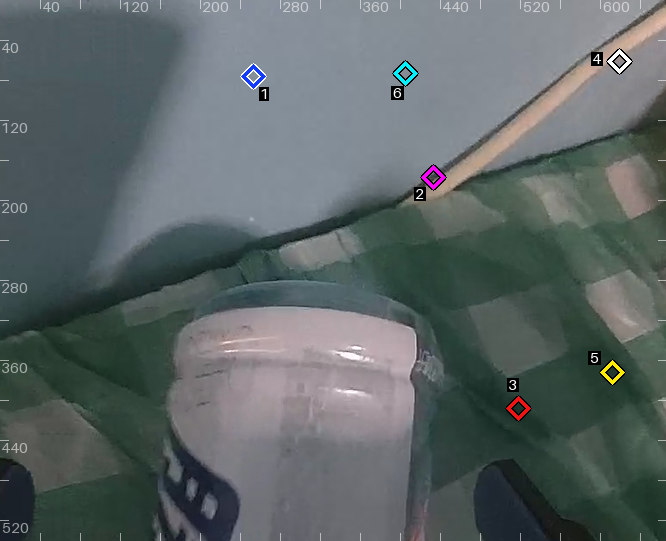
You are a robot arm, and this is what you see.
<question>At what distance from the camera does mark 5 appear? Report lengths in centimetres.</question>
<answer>~18.5 centimeters</answer>
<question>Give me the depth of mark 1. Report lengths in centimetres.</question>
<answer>~12.5 centimeters</answer>
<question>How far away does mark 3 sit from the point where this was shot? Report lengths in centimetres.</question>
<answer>~17.5 centimeters</answer>
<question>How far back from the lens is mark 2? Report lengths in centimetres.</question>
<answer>~21.2 centimeters</answer>
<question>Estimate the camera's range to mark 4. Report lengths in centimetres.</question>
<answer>~19.0 centimeters</answer>
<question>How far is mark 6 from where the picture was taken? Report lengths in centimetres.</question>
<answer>~14.9 centimeters</answer>
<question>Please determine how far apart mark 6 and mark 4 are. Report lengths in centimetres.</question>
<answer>~11.5 centimeters</answer>
